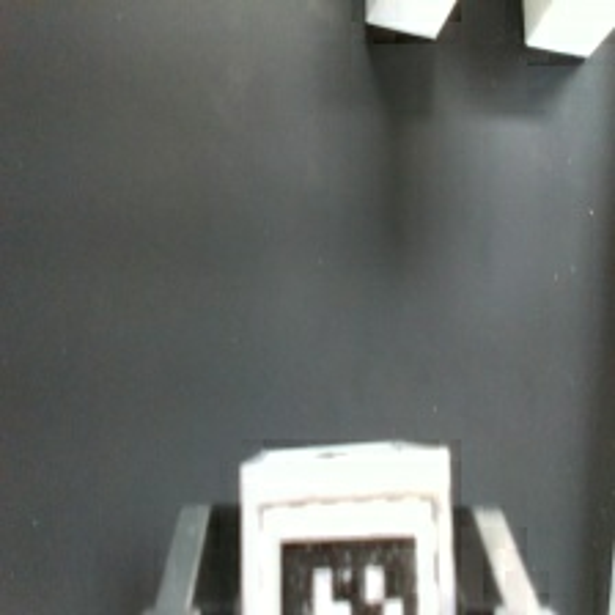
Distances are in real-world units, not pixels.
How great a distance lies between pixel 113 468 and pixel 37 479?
0.024 meters

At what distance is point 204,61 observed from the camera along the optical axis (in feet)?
0.544

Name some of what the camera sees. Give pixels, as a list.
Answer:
- cube (344, 509)

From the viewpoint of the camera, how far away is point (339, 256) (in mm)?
164

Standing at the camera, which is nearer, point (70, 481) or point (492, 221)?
point (70, 481)

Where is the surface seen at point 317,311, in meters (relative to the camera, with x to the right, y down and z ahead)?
(0.002, 0.002, 0.160)

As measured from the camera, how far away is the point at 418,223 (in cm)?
16.9

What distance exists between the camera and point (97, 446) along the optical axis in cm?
14.5

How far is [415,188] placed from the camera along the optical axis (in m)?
0.171

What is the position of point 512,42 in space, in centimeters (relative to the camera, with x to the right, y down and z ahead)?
(8.5, -6.2, 18.4)

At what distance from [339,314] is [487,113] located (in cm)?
7.9

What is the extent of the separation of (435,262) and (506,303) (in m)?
0.030

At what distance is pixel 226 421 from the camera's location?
0.497 ft

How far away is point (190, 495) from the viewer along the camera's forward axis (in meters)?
0.147

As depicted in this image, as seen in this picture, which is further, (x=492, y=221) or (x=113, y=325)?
(x=492, y=221)

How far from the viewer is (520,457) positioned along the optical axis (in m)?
0.163

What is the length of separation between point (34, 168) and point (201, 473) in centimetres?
8.4

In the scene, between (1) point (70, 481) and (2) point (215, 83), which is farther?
(2) point (215, 83)
